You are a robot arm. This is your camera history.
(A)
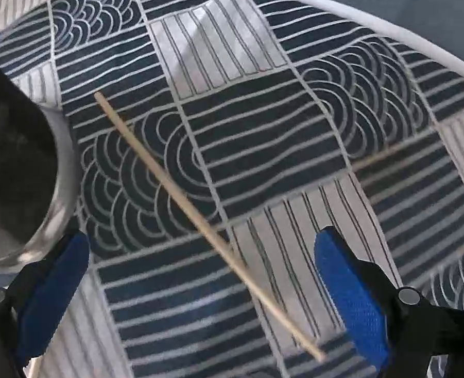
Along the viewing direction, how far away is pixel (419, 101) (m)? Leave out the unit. 0.176
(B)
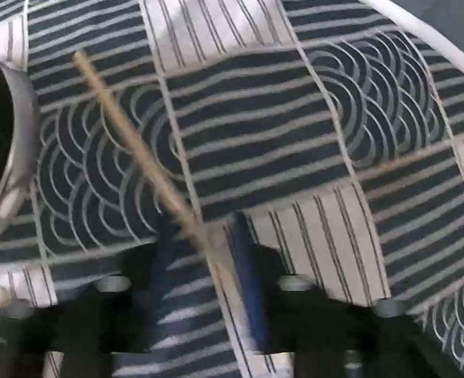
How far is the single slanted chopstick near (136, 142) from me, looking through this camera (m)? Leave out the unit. 0.136
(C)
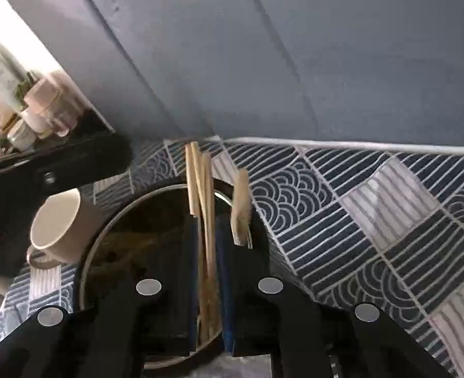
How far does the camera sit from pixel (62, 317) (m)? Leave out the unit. 0.069
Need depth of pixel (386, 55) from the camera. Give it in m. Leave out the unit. 0.221
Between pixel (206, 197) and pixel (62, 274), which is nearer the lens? pixel (206, 197)
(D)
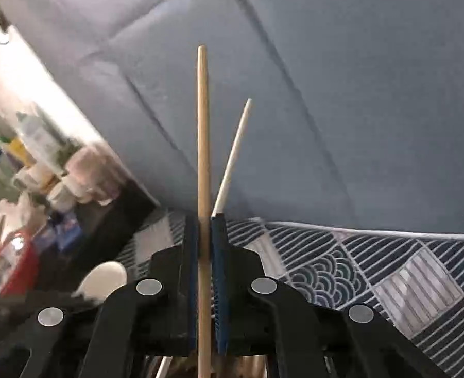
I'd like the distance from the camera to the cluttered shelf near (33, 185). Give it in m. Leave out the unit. 0.722
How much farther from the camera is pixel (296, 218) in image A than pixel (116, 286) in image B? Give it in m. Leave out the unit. 0.078
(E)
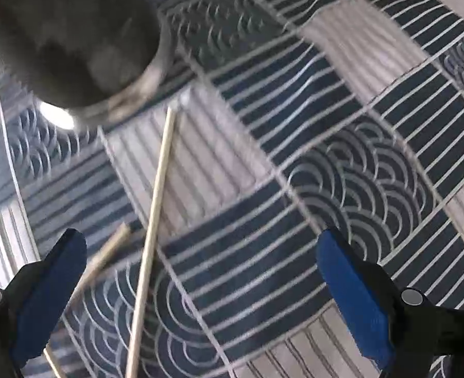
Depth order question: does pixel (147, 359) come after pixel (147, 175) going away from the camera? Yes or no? no
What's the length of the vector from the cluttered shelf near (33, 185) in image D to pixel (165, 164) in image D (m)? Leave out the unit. 0.499
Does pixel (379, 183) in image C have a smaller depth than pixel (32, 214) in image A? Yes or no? no
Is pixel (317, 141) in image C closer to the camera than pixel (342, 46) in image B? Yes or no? no
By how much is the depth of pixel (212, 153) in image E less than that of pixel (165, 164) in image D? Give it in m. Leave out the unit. 0.278
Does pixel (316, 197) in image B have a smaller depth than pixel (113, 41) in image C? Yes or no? yes
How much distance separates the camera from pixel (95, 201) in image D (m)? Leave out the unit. 0.593
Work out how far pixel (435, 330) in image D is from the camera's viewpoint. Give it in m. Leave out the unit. 0.241
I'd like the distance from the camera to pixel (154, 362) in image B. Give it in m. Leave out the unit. 0.120
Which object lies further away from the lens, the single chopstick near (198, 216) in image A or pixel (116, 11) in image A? pixel (116, 11) in image A
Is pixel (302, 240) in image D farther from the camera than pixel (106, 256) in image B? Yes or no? yes
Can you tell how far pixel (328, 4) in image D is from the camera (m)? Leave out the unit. 0.170
